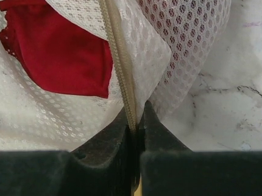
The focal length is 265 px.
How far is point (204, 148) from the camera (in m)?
0.179
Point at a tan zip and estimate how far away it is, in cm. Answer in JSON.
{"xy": [110, 27], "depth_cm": 11.5}
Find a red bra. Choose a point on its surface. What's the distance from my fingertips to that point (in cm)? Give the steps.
Where the fingertips would meet: pixel (138, 105), depth ≈ 14.9 cm
Red bra: pixel (61, 55), depth ≈ 18.8 cm
Ahead = object depth − fingertip depth = 18.8 − 14.9 = 3.9 cm
Right of the fingertips ≈ -5.7 cm
Down from the fingertips ≈ -3.0 cm
Total distance = √(ahead² + right² + down²) = √(3.9² + (-5.7)² + (-3.0)²) = 7.5 cm
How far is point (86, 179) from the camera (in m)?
0.039
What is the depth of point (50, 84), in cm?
19.3
